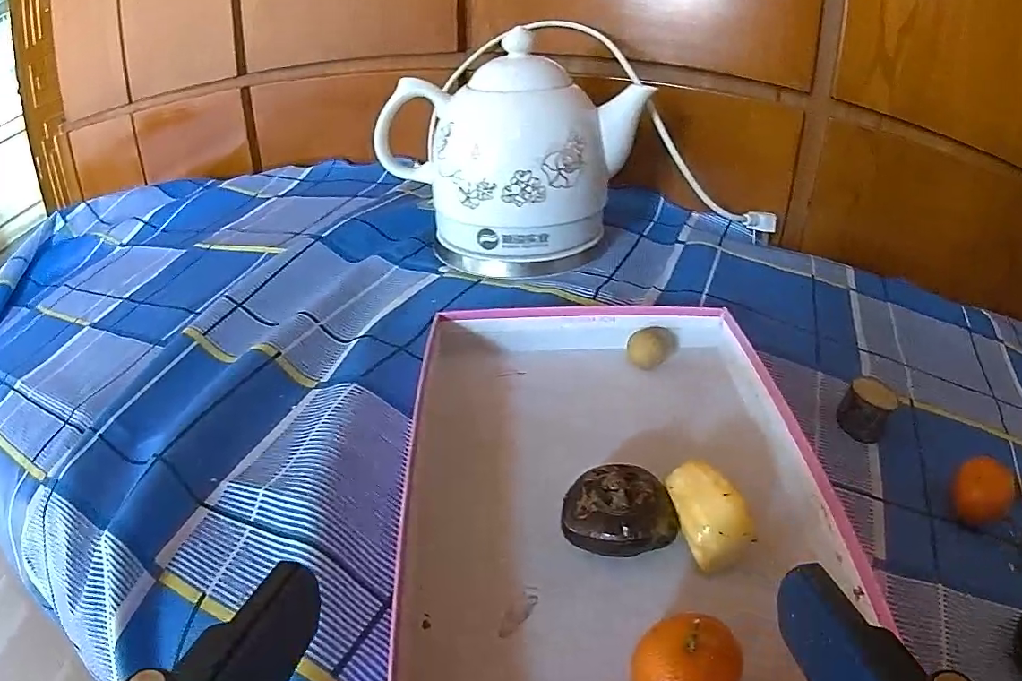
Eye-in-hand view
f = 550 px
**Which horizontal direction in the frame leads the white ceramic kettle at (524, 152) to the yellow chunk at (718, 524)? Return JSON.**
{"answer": "right"}

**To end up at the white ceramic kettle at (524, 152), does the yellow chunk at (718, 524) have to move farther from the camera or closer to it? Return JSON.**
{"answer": "farther"}

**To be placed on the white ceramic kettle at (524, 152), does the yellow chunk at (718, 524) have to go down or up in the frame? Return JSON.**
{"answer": "up"}

